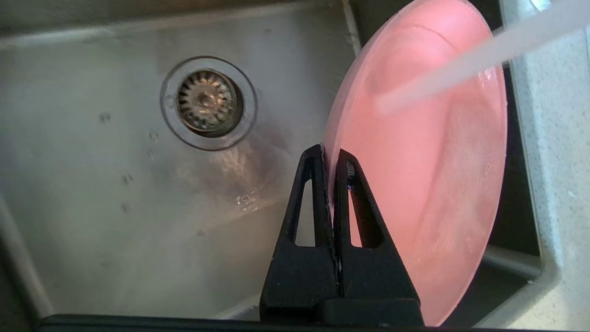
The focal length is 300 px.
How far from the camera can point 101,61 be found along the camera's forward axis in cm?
33.3

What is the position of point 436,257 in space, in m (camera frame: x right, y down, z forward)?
(0.094, 0.060, 0.204)

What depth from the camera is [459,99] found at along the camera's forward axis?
19.9 cm

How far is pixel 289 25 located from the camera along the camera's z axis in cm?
43.3

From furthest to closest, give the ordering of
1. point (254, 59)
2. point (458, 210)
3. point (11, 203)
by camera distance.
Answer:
point (254, 59)
point (11, 203)
point (458, 210)

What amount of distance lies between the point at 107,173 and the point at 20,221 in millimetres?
90

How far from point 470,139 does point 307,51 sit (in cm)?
30.2

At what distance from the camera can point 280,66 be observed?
16.81 inches

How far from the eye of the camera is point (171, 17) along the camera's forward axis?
1.174 feet

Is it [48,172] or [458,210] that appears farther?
[48,172]

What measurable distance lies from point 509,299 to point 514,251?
5.9 cm

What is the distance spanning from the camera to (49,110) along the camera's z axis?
31.3cm

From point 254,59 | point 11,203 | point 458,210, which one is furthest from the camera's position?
point 254,59

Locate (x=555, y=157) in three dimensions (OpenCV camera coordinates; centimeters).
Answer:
(26.3, -1.2, 30.8)

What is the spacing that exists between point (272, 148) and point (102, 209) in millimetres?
218

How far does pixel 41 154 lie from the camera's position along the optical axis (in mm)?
310

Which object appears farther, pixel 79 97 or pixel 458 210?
pixel 79 97

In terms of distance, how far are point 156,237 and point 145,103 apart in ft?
0.52

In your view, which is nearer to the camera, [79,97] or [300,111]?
[79,97]

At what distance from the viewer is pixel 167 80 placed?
36.3 centimetres

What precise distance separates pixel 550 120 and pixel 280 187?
0.32 m

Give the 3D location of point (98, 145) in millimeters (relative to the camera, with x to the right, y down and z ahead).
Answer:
(-222, -26, 333)

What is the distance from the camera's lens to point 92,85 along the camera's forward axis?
0.33 m
